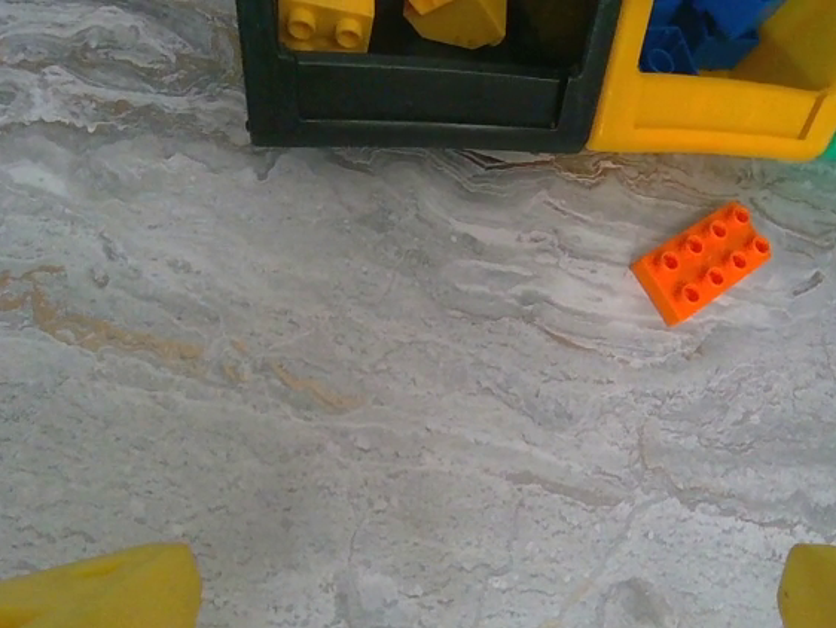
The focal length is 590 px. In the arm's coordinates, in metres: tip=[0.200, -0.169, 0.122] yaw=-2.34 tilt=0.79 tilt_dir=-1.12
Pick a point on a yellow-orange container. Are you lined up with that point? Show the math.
Yellow-orange container: at (778, 104)
Where the gripper would land if lowered vertically: (381, 553)
Error right in the image ~ 0.149 m
Error up in the image ~ 0.176 m
Image right, in the arm's axes = (cos(yaw), sin(yaw)) = (cos(-2.34), sin(-2.34)) = (-0.696, -0.718)
Image up, in the arm's axes = (-sin(yaw), cos(yaw)) = (0.718, -0.696)
Move = error right * image right + error up * image up = 0.149 * (-0.696, -0.718) + 0.176 * (0.718, -0.696) = (0.023, -0.229) m
New position = tip + move = (0.200, -0.169) + (0.023, -0.229) = (0.223, -0.398) m
Distance to move = sqrt(0.023**2 + (-0.229)**2) = 0.230 m
Lined up (within 0.02 m)? 0.230 >= 0.02, so no
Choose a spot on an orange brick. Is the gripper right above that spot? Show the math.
Orange brick: at (686, 274)
Where the gripper would land if lowered vertically: (381, 553)
Error right in the image ~ 0.121 m
Error up in the image ~ 0.110 m
Image right, in the arm's axes = (cos(yaw), sin(yaw)) = (cos(-2.34), sin(-2.34)) = (-0.696, -0.718)
Image up, in the arm's axes = (-sin(yaw), cos(yaw)) = (0.718, -0.696)
Move = error right * image right + error up * image up = 0.121 * (-0.696, -0.718) + 0.110 * (0.718, -0.696) = (-0.005, -0.163) m
New position = tip + move = (0.200, -0.169) + (-0.005, -0.163) = (0.195, -0.332) m
Distance to move = sqrt((-0.005)**2 + (-0.163)**2) = 0.163 m
Lined up (within 0.02 m)? 0.163 >= 0.02, so no
